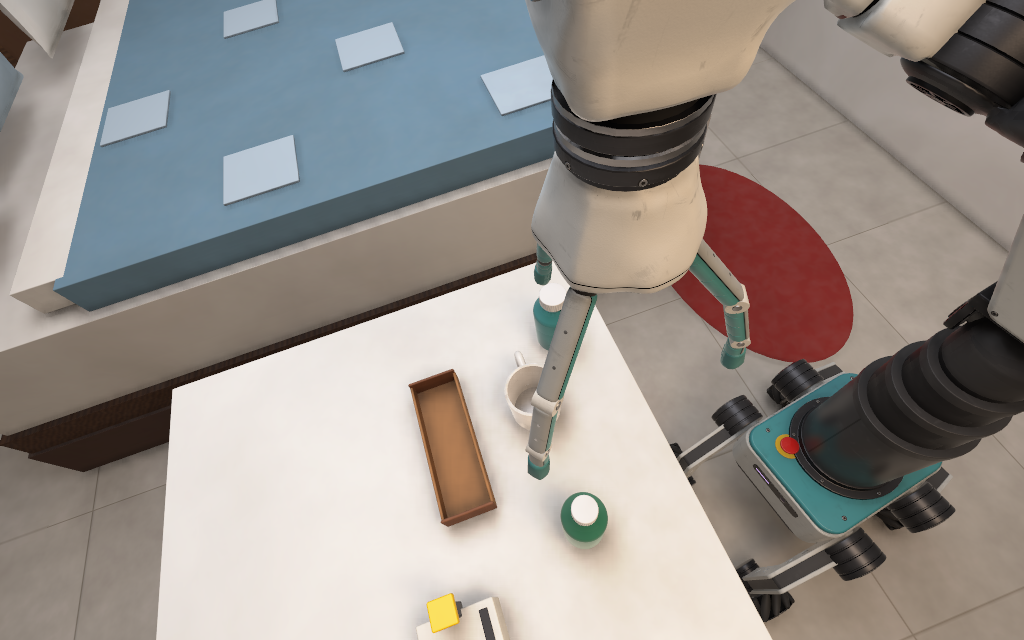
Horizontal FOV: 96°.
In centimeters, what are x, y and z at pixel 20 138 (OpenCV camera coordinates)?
(-158.8, -58.6, 150.1)

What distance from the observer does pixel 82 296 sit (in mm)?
1039

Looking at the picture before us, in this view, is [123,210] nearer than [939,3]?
No

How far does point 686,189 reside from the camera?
0.186 m

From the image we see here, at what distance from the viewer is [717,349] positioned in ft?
4.772

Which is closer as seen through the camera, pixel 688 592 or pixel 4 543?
pixel 688 592

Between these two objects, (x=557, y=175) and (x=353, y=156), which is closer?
(x=557, y=175)

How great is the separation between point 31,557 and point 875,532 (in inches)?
92.53

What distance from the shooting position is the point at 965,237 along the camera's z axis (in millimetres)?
1551

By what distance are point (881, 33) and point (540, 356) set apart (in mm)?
513

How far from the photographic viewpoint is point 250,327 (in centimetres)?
125.1

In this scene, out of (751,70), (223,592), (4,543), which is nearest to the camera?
(223,592)

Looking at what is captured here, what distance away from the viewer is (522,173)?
1142mm

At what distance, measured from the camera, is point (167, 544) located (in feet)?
2.097

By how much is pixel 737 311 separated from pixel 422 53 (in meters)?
1.321

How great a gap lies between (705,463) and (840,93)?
1.649 m

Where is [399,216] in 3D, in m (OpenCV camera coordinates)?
(-0.270, -0.249, 1.117)

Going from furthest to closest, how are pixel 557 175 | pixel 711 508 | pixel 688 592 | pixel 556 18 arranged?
pixel 711 508 > pixel 688 592 > pixel 557 175 > pixel 556 18

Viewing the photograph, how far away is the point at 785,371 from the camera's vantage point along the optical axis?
41.39 inches

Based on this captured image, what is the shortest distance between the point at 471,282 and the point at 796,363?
0.854 m

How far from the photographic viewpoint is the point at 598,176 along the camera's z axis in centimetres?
17.5

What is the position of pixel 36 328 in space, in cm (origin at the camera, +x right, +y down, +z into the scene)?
(-109.8, 2.0, 107.3)

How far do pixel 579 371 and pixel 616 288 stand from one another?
1.621 feet
